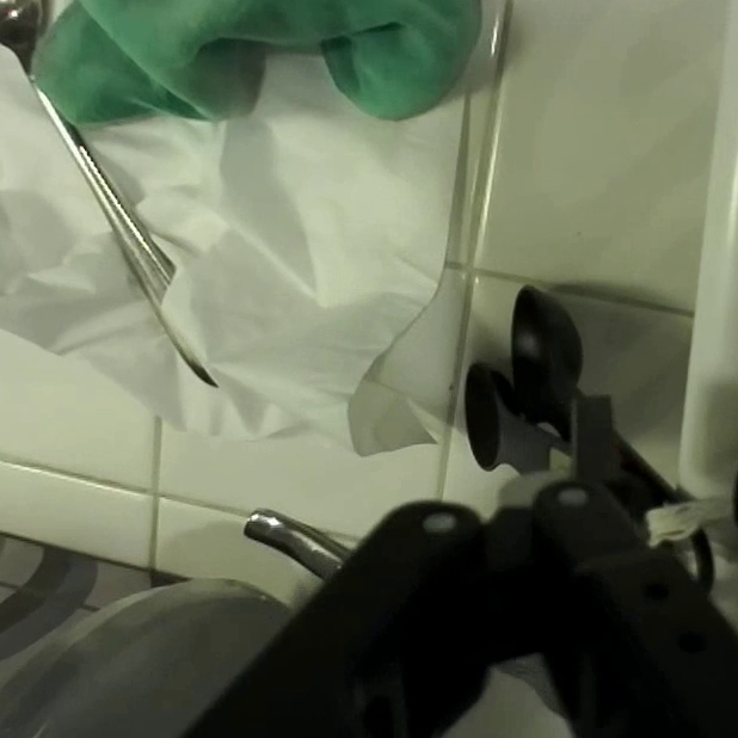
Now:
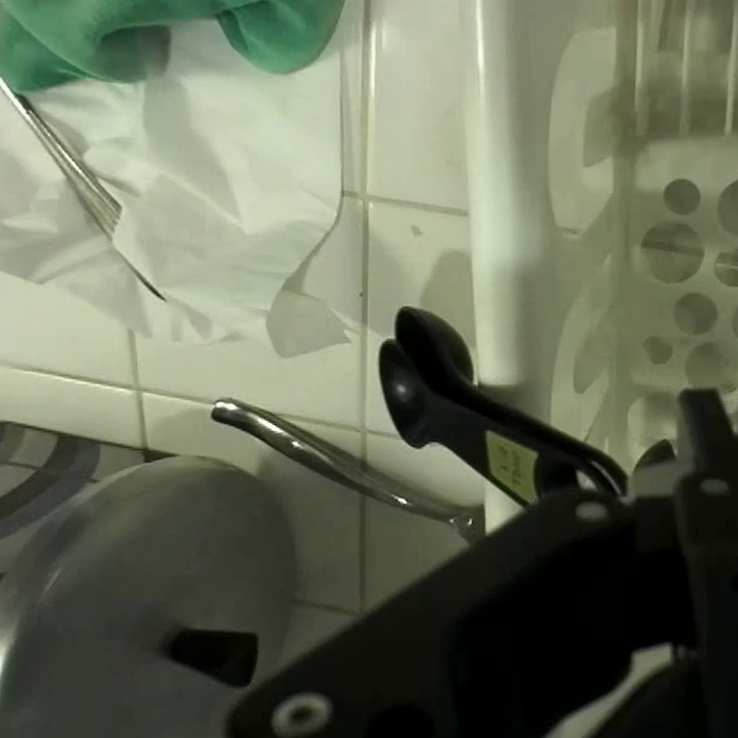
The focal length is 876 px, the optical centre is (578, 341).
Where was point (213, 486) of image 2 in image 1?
[238, 620]
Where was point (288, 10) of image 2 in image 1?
[419, 39]
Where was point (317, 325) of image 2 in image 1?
[397, 420]
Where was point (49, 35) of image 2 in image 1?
[136, 41]
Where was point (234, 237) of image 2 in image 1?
[307, 309]
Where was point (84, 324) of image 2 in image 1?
[101, 411]
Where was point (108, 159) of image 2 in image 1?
[166, 211]
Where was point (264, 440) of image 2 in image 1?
[305, 563]
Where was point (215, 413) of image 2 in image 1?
[249, 528]
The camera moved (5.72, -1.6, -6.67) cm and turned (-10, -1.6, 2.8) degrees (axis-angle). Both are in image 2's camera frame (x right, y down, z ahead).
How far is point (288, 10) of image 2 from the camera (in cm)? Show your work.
In image 1: (419, 39)
Lens distortion: small
With the camera's turn undone = (419, 39) rotated by (10, 1.6, -2.8) degrees = (413, -134)
Parallax in y = -134 - 10 = -144 px
Pixels from centre = -134 - 341 = -475 px
Depth = (focal length * move down - pixels from centre * move ahead) / parallax = (876 * (-1.6) - (-475) * (-6.67)) / (-144) = (-1401.6 - 3168.25) / (-144) = -4569.85 / (-144) = 31.7 cm
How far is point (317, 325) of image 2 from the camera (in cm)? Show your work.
In image 1: (397, 420)
Lens distortion: small
With the camera's turn undone = (397, 420) rotated by (10, 1.6, -2.8) degrees = (423, 275)
Parallax in x = 423 - 317 = 106 px
Pixels from centre = 423 - 578 = -155 px
Depth = (focal length * move right - pixels from centre * move ahead) / parallax = (876 * 5.72 - (-155) * (-6.67)) / 106 = (5010.72 - 1033.85) / 106 = 3976.87 / 106 = 37.5 cm
